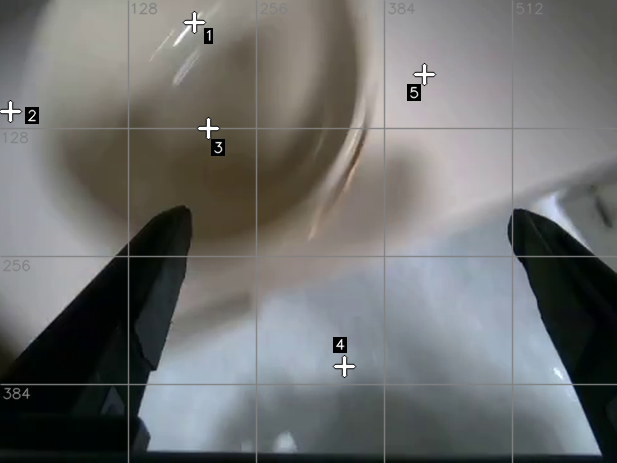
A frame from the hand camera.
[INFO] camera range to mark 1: 10.2 inches
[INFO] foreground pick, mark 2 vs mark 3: mark 3
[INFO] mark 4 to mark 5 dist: 20.0 inches
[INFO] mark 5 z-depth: 8.4 inches
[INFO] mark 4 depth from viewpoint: 24.9 inches
